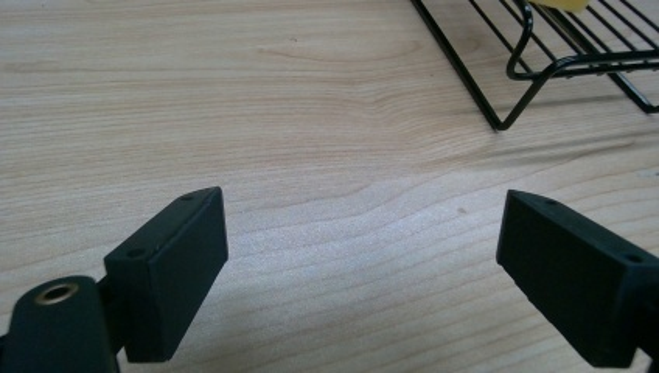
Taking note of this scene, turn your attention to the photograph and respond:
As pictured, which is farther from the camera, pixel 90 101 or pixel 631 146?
pixel 631 146

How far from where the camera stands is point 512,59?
13.7cm

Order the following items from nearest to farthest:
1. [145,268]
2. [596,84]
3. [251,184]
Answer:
1. [145,268]
2. [251,184]
3. [596,84]

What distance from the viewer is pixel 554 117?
0.187 metres

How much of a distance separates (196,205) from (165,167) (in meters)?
0.068

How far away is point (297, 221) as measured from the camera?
0.134m

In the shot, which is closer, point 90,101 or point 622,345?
point 622,345

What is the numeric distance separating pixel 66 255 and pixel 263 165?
0.077 m

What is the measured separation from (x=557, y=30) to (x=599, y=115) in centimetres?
7.7

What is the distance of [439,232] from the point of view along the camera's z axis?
0.458ft

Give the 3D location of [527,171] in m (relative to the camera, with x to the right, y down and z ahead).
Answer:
(0.096, -0.007, 0.163)

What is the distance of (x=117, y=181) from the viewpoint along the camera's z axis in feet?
0.439

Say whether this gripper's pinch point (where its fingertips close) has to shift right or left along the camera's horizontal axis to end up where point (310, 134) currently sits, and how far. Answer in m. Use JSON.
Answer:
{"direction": "left", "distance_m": 0.019}

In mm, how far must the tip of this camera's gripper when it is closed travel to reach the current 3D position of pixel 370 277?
30

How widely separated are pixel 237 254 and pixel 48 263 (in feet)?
0.206

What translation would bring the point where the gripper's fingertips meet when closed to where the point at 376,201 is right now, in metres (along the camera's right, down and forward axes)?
(0.010, -0.001, 0.030)

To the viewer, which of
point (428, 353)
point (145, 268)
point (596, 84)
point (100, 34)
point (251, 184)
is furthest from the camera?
point (596, 84)

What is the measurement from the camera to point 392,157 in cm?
15.8

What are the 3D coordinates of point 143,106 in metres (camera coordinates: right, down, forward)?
(-0.086, -0.037, 0.156)

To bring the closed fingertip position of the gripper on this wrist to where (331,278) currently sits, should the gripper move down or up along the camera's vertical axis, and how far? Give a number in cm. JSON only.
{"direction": "down", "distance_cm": 2.6}

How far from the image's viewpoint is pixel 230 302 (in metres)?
0.115

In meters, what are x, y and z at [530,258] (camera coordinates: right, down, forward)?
(0.051, 0.018, 0.084)

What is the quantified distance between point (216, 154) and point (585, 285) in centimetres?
13.3

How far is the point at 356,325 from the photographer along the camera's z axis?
0.382ft

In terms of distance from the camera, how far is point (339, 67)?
187 mm

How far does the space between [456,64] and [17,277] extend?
0.223m

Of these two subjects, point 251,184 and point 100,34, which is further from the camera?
point 100,34
